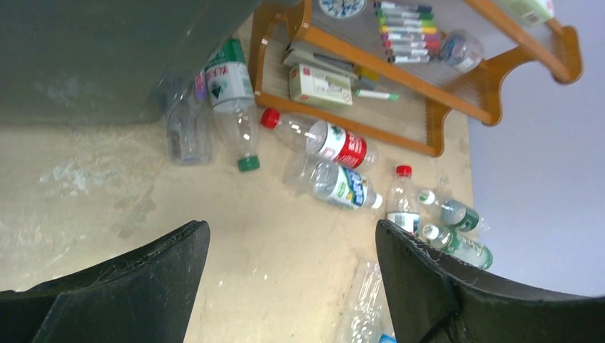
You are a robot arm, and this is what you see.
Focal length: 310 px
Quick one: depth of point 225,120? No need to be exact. 443 mm
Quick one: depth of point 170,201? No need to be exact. 422 mm
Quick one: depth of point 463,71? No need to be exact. 557 mm
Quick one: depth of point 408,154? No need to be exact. 718 mm
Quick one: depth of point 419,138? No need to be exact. 745 mm
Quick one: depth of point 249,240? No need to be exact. 477 mm
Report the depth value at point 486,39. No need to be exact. 578 mm
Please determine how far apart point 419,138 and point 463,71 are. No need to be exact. 213 mm
